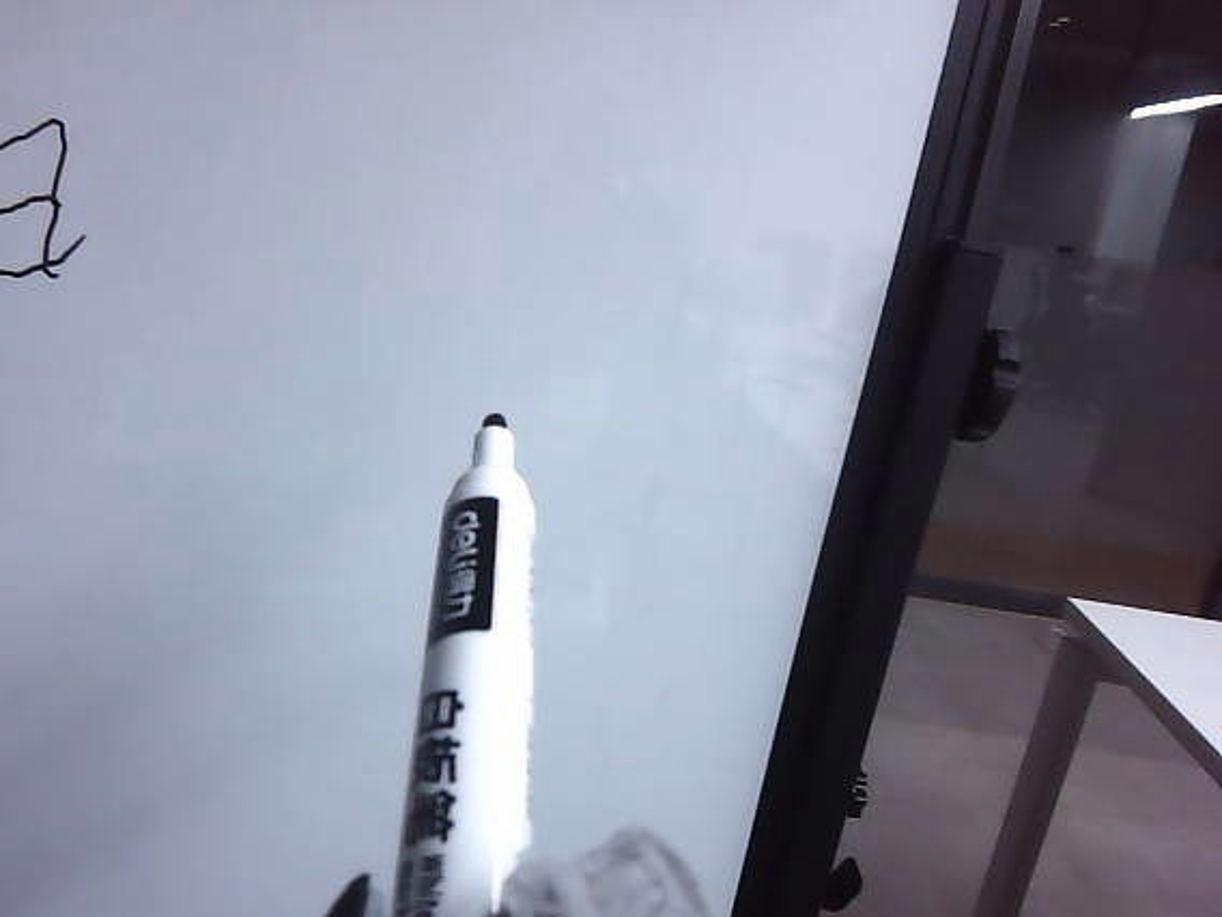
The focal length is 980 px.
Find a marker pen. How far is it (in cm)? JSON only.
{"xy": [463, 834], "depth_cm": 10.2}
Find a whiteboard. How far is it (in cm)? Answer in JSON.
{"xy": [153, 472], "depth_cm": 42.5}
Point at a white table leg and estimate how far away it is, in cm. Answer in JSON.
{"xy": [1072, 683], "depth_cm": 115.7}
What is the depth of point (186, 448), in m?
0.422
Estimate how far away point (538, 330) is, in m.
0.401
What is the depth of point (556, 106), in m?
0.376
